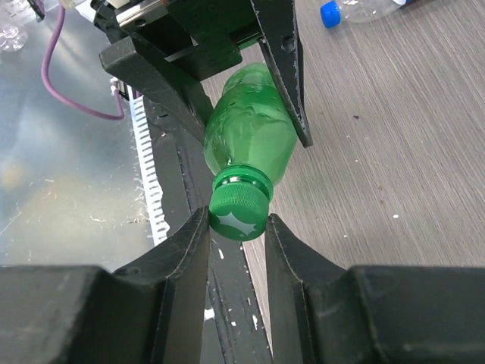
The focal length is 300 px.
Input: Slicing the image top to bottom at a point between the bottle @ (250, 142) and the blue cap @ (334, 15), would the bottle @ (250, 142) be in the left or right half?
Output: Left
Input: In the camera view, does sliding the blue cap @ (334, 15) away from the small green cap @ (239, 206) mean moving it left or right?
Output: Right
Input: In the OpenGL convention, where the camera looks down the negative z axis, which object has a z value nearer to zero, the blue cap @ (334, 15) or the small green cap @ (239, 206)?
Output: The small green cap
